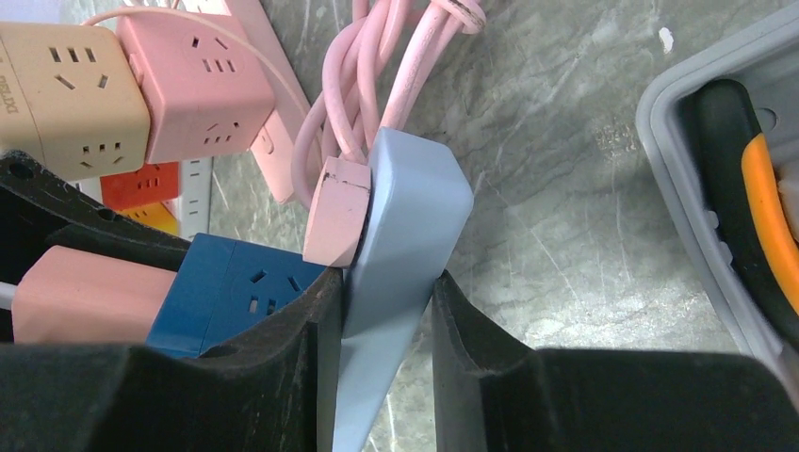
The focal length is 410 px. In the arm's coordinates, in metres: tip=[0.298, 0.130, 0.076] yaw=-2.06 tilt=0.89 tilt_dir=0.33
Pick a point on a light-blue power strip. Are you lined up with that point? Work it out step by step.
Light-blue power strip: pixel (420, 206)
Where the gripper would land if lowered vertically: (487, 232)
Error right in the image ~ 0.022 m (measured parallel to the ground, though from here the point appears left of the landing spot)
Error up in the image ~ 0.032 m
Image right, in the arm's axes = (cos(yaw), sin(yaw)) = (cos(-2.06), sin(-2.06)) = (-0.470, -0.883)
Image up, in the arm's axes = (-sin(yaw), cos(yaw)) = (0.883, -0.470)
Move = error right * image right + error up * image up = 0.022 * (-0.470, -0.883) + 0.032 * (0.883, -0.470) = (0.018, -0.034) m
New position = tip + move = (0.298, 0.130) + (0.018, -0.034) = (0.316, 0.096) m
Distance to move = sqrt(0.018**2 + (-0.034)**2) = 0.038 m
Lined up (within 0.02 m)? 0.038 >= 0.02, so no
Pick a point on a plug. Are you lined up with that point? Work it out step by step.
Plug: pixel (75, 118)
Where the gripper would land if lowered vertically: (487, 232)
Error right in the image ~ -0.127 m
Error up in the image ~ 0.055 m
Image right, in the arm's axes = (cos(yaw), sin(yaw)) = (cos(-2.06), sin(-2.06)) = (-0.470, -0.883)
Image up, in the arm's axes = (-sin(yaw), cos(yaw)) = (0.883, -0.470)
Move = error right * image right + error up * image up = -0.127 * (-0.470, -0.883) + 0.055 * (0.883, -0.470) = (0.108, 0.086) m
New position = tip + move = (0.298, 0.130) + (0.108, 0.086) = (0.406, 0.216) m
Distance to move = sqrt(0.108**2 + 0.086**2) = 0.138 m
Lined up (within 0.02 m)? 0.138 >= 0.02, so no
